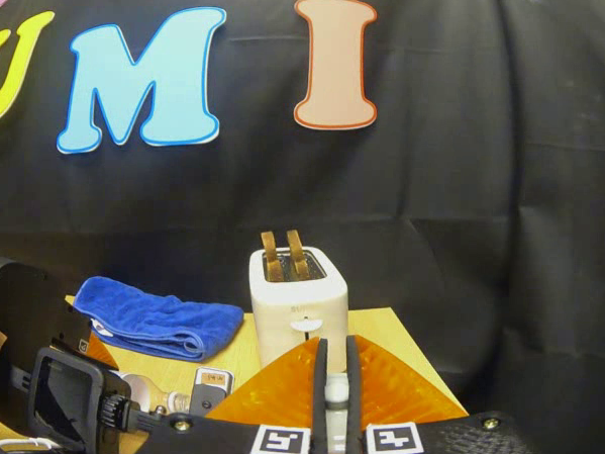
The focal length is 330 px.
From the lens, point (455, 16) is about 496mm away.
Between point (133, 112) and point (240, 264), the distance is 390mm.
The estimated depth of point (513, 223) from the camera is 496mm.
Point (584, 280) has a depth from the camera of 360mm.
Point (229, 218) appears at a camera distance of 598mm.
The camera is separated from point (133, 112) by 505mm.
